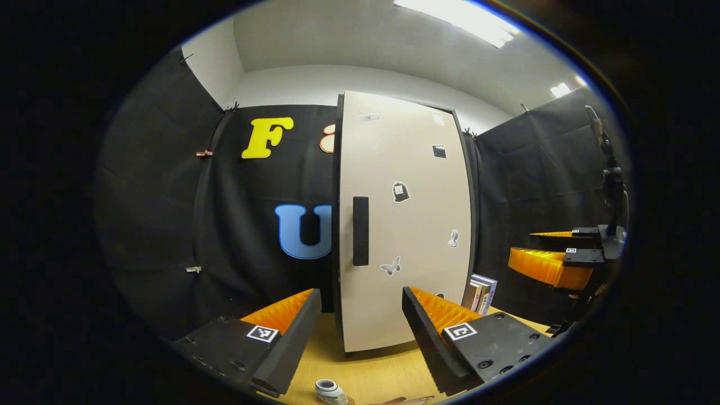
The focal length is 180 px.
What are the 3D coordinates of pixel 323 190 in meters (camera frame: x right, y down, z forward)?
(-0.175, -0.087, 0.904)

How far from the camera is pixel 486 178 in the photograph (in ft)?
3.651

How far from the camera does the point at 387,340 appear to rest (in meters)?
0.362

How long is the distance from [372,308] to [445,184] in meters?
0.398

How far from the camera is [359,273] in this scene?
0.381 m

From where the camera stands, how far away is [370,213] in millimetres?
397

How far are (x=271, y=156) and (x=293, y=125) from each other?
0.857 ft

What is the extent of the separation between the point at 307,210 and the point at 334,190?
19.67 inches

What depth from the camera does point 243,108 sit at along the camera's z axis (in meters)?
0.873

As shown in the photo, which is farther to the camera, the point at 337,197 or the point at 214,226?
the point at 214,226

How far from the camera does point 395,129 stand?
1.422ft

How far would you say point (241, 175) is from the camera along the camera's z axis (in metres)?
0.818

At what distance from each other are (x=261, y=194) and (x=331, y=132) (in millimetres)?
558

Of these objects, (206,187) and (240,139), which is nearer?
(206,187)

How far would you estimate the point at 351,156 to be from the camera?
0.417 meters

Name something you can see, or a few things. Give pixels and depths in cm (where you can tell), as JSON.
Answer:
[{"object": "cabinet", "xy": [337, 225], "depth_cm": 39.5}, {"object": "dark vertical handle", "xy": [360, 230], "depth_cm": 37.3}, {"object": "wooden table", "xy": [377, 377]}, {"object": "bottle", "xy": [328, 391]}]

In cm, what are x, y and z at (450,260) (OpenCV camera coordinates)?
(24.2, 16.3, 40.3)
